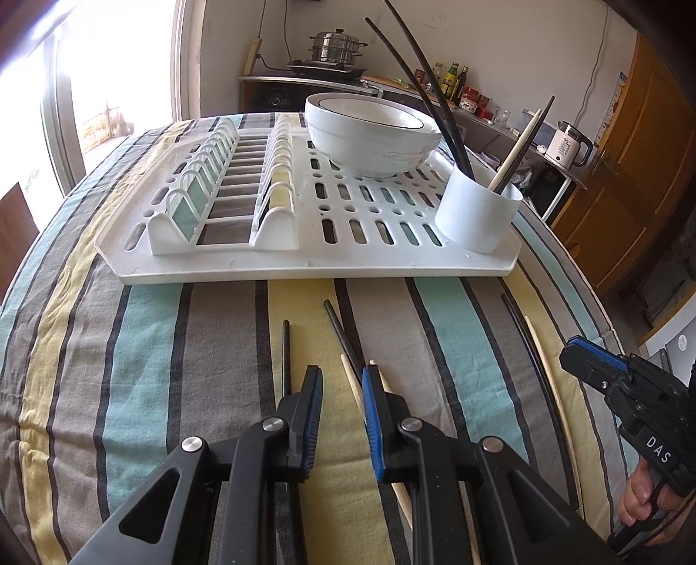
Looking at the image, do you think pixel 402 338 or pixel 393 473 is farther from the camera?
pixel 402 338

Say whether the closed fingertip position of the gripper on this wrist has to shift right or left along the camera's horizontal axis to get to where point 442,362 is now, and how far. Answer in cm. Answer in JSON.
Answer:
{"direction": "right", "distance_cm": 6.1}

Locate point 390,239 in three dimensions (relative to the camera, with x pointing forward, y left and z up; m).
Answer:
(0.210, -0.037, 0.053)

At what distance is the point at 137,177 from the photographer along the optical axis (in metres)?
0.227

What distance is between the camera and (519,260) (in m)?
0.251

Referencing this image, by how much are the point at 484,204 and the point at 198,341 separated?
0.222 m

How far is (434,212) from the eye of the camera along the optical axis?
248mm

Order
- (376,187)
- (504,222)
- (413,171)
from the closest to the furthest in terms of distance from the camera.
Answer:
(504,222) < (376,187) < (413,171)

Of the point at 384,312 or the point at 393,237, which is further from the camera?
the point at 393,237

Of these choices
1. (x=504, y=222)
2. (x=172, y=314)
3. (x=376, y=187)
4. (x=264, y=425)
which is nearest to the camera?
(x=264, y=425)

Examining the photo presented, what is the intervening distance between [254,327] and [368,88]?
4.079ft

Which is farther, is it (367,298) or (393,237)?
(393,237)

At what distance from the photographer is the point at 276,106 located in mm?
1147

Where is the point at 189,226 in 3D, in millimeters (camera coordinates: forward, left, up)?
(174, 120, 60)

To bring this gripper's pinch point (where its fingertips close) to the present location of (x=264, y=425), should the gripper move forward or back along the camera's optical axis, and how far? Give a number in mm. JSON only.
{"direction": "back", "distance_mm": 51}

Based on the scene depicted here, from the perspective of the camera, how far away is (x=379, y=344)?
15.8 centimetres

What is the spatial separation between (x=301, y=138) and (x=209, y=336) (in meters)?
0.311

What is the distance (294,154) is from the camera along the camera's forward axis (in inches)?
11.09

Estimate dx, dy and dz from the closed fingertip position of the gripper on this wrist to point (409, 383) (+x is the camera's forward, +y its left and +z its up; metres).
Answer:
(0.015, -0.037, -0.011)

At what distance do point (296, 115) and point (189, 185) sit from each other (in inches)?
12.71

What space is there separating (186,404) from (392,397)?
0.103 metres

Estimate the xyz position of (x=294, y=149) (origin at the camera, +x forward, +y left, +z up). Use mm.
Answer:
(292, 64, 195)

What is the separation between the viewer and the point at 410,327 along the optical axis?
16.8 cm

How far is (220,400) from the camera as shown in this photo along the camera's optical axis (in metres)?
0.120

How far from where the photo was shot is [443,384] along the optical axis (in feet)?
0.486

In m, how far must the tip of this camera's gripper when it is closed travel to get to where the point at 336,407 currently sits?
0.019

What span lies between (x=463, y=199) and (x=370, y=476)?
0.206m
